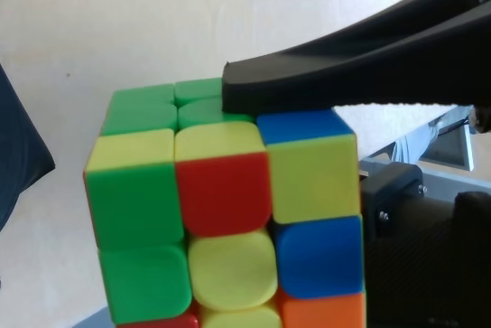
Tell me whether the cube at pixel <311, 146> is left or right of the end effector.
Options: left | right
right
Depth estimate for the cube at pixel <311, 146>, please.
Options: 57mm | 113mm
113mm
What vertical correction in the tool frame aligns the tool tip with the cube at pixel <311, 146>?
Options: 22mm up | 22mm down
22mm up
